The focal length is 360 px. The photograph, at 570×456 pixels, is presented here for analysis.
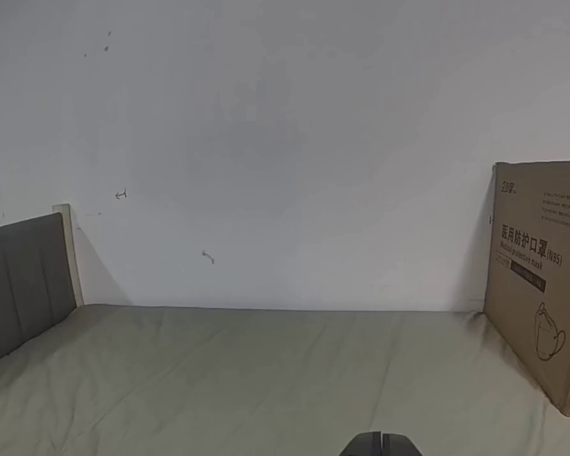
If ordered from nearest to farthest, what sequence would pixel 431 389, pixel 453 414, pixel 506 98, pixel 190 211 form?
1. pixel 453 414
2. pixel 431 389
3. pixel 506 98
4. pixel 190 211

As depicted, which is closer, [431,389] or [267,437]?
[267,437]

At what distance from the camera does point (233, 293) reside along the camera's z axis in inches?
48.20

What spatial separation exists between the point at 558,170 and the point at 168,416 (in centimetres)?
93.3

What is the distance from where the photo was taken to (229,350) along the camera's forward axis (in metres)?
0.888

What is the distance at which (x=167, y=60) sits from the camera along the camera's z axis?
1159 millimetres

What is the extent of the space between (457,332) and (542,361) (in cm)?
29.5

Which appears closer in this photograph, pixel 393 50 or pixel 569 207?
pixel 569 207

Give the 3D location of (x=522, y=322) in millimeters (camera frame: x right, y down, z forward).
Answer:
(582, 225, 741)

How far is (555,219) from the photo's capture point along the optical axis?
0.621m

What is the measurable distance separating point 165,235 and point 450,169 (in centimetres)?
95.9

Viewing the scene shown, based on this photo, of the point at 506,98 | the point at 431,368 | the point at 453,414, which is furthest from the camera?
the point at 506,98

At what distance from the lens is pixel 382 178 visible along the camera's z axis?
3.551 feet

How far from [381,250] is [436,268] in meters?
0.190

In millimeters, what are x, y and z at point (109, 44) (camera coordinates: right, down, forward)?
(-681, -686, 1192)

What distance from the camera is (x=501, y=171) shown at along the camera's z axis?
96.5 centimetres

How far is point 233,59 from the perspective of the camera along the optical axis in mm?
1118

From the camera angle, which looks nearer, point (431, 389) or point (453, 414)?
point (453, 414)

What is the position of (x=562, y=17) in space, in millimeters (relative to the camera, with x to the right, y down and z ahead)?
(861, -778, 867)

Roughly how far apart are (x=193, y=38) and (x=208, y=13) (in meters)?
0.099

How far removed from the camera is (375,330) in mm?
955

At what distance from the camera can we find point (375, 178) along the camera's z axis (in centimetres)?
108.5

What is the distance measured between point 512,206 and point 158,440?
100.9cm
